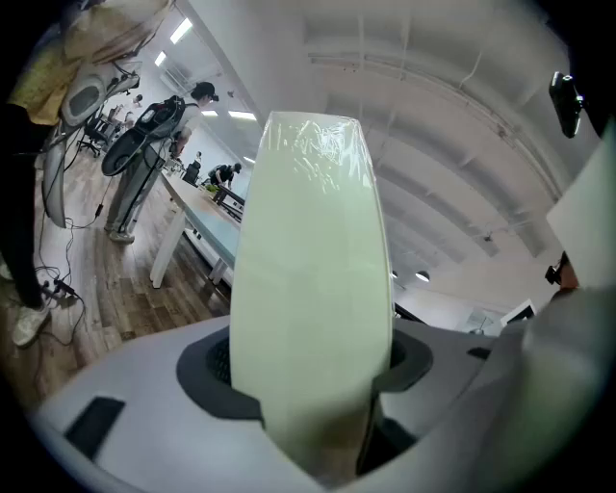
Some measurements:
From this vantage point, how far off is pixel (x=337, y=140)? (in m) 0.084 metres
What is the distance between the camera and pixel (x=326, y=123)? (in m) 0.088 metres
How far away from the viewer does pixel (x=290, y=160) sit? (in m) 0.075 metres
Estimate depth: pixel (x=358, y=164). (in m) 0.079 metres
